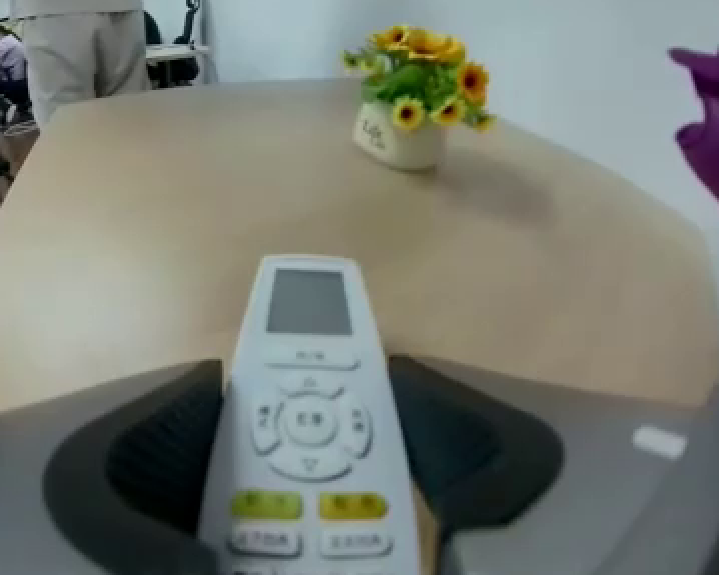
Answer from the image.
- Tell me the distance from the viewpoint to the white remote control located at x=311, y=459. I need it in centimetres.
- Maybe 7.9 cm.
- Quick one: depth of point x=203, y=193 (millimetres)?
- 245 mm, roughly.
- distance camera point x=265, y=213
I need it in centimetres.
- 24.3 cm.
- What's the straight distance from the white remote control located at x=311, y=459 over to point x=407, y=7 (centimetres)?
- I get 105.8 cm.
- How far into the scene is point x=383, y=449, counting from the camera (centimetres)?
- It's 8.5 cm away.
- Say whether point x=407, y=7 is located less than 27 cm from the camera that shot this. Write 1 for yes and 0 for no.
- 0
